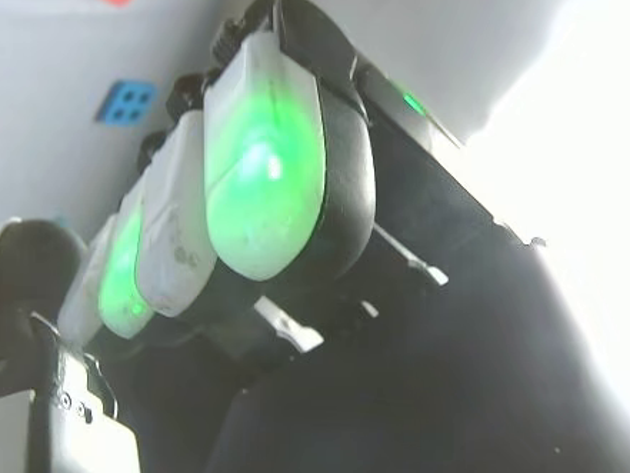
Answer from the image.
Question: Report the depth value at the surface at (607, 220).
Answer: Around 46.4 centimetres

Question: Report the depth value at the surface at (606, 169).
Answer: Around 43.4 centimetres

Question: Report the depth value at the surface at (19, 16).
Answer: Around 29.0 centimetres

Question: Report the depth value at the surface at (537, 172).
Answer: Around 45.7 centimetres

